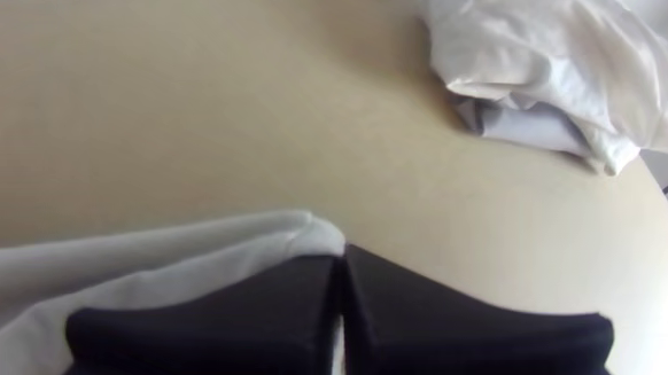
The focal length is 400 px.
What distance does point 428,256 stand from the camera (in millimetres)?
255

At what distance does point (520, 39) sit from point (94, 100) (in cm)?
33.8

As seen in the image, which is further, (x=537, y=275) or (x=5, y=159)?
(x=537, y=275)

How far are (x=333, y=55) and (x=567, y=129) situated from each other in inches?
9.18

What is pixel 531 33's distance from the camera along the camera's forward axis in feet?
0.96

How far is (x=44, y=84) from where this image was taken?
230mm

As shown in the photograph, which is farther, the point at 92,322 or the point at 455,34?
the point at 455,34

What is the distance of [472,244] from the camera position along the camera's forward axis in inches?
10.65

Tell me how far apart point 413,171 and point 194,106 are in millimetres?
166

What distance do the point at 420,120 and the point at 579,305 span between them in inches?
8.16

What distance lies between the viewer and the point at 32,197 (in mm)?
190

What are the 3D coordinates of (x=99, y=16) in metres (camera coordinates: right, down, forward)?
(-0.208, -0.145, 0.280)

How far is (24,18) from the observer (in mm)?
252

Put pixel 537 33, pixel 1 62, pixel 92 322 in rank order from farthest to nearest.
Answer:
pixel 537 33 → pixel 1 62 → pixel 92 322

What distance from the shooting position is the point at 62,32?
25.8cm

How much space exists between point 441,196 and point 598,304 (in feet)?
0.58

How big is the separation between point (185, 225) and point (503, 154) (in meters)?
0.27

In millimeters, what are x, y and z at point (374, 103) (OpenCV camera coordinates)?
(33, -68, 316)

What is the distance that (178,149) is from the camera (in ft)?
0.79

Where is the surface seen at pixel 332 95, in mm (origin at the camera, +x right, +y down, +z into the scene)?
(-1, -72, 307)

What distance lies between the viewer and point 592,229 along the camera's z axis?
32.1 cm

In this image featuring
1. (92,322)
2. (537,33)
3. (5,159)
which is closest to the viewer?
(92,322)
